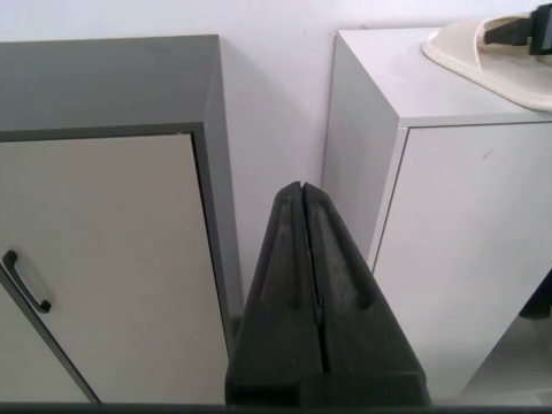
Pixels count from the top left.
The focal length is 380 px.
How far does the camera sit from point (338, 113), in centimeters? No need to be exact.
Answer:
The camera is 62 centimeters from point (338, 113).
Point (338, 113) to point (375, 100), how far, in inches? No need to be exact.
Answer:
Somewhere around 6 inches.
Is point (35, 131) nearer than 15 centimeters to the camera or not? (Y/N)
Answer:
N
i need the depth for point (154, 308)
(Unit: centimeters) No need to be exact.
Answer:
Depth: 55 centimeters.
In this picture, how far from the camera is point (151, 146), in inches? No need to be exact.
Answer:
Maybe 15 inches.
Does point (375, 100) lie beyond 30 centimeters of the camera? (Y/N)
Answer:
Y
